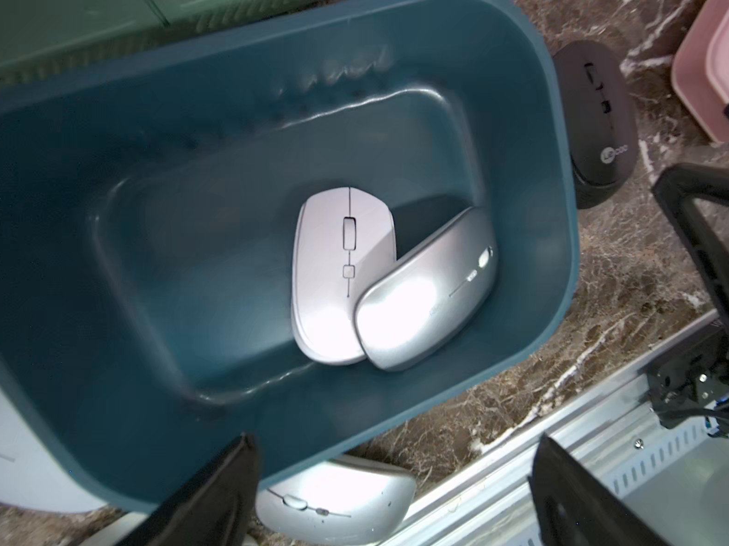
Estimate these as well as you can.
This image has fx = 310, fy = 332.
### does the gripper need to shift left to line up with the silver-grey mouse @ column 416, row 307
nope

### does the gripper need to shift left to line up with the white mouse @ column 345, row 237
yep

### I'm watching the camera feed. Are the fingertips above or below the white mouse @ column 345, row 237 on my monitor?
Below.

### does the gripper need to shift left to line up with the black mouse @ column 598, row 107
nope

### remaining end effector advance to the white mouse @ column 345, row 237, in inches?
Approximately 3.9 in.

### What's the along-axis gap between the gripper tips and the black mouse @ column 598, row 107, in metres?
Approximately 0.156 m.

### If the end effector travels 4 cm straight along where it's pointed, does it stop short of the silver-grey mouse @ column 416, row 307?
yep

